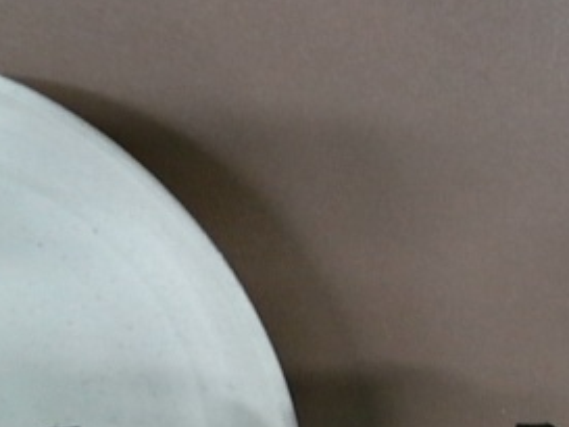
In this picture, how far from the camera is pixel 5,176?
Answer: 18.4 centimetres
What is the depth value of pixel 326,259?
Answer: 18.7 centimetres
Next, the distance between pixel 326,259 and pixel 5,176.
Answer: 7.4 centimetres
